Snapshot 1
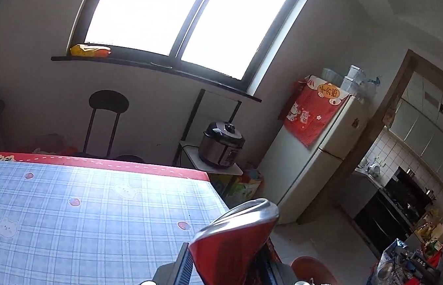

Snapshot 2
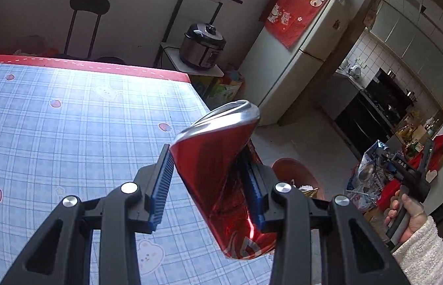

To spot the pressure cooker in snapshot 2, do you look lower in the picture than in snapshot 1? no
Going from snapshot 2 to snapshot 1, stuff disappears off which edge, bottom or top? bottom
